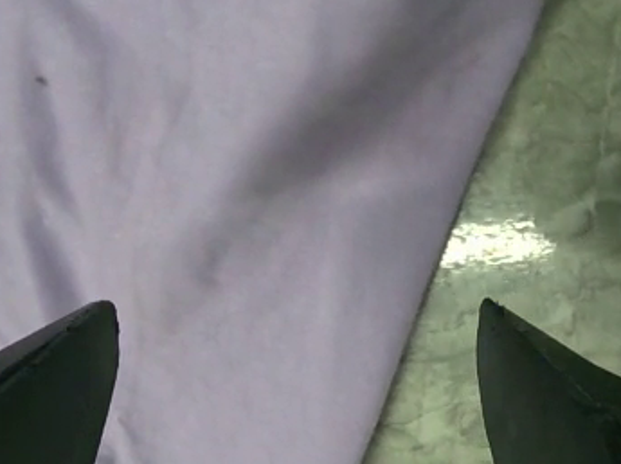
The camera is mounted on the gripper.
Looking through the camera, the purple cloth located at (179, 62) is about 18.8 cm away.
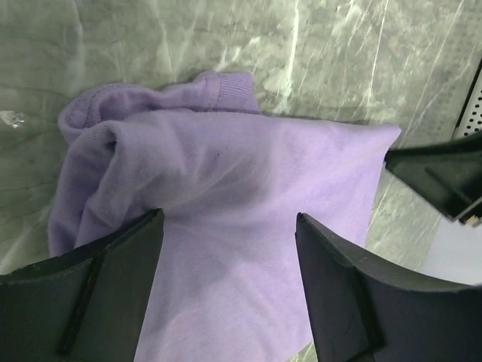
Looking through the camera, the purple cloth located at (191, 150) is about 12.5 cm away.
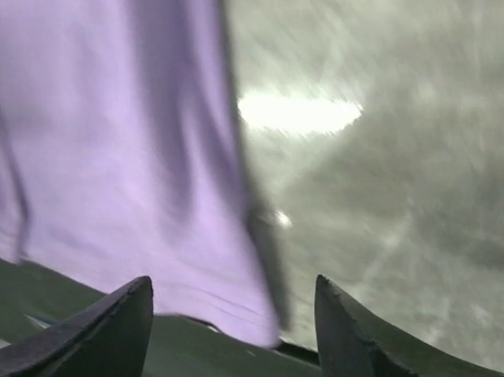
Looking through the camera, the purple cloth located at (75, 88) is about 23.0 cm away.
